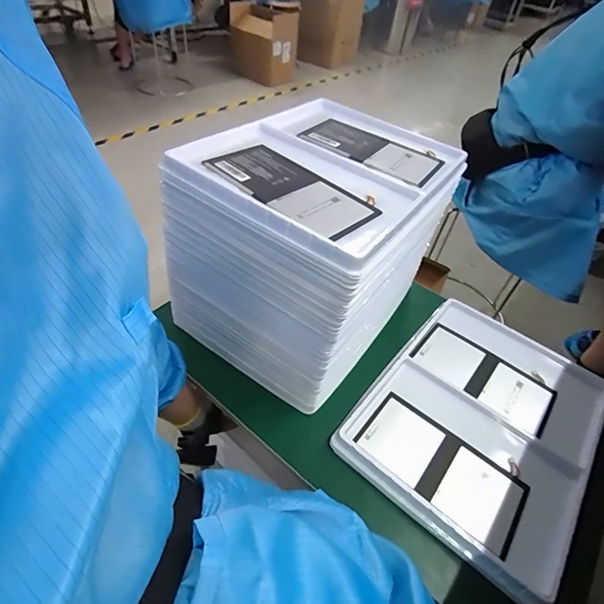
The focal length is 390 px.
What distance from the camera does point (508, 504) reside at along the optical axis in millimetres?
441

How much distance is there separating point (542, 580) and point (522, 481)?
99 millimetres

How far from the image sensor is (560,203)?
0.825m

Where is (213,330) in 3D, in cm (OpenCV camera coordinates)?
(-11.6, 3.7, 49.8)

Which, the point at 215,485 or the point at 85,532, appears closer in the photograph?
the point at 85,532

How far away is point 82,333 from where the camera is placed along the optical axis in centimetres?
19.2

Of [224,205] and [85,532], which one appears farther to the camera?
[224,205]

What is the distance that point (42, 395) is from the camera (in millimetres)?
179

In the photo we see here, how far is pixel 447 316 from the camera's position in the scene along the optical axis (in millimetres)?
616

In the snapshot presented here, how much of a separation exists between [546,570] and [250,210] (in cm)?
43.6

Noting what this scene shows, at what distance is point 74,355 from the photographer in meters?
0.190

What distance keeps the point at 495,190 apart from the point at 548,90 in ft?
0.686

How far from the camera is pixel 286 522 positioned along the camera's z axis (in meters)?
0.268

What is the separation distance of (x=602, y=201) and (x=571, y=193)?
0.264ft

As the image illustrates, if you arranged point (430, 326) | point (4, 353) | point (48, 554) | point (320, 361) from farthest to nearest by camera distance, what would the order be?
point (430, 326) > point (320, 361) > point (4, 353) > point (48, 554)

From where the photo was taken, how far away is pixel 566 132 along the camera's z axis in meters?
0.754

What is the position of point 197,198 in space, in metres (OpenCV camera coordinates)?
(-0.107, -0.105, 0.389)

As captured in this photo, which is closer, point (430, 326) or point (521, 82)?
point (430, 326)

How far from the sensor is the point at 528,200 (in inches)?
33.89

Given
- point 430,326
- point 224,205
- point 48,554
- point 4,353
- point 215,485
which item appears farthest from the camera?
point 430,326

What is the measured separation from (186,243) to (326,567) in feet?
1.093

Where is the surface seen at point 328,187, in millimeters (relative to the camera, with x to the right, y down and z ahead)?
(27, -120, 412)

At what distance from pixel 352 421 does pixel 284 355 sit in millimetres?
115
